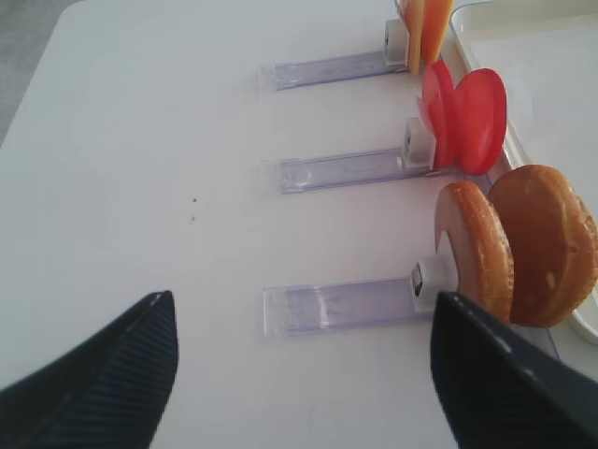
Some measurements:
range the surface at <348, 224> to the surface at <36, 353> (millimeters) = 252
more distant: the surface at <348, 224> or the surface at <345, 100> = surface at <345, 100>
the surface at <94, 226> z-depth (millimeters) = 402
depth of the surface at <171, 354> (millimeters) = 115
